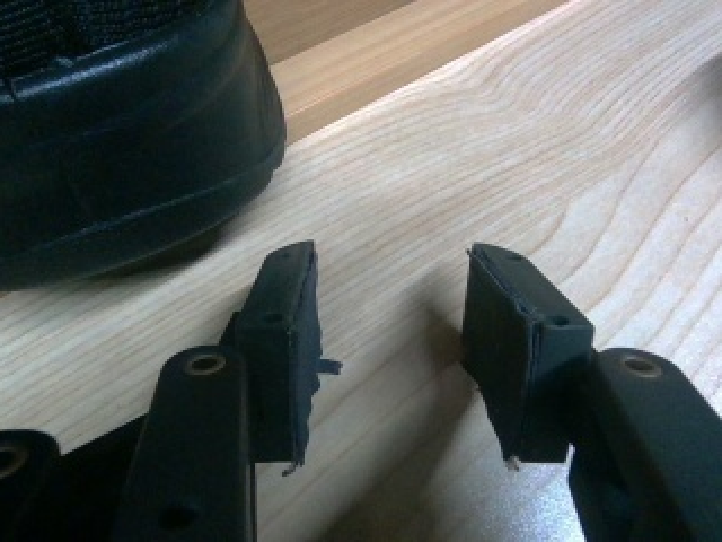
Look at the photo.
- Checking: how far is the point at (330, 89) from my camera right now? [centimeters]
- It's about 13.8 cm away.
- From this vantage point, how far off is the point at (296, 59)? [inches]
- 5.6 in from the camera.
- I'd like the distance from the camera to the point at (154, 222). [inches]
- Somewhere near 3.4 in.
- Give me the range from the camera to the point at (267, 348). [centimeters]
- Estimated at 7.0 cm.
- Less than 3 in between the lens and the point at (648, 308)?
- no
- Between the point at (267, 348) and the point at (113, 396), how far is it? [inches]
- It's about 2.0 in.
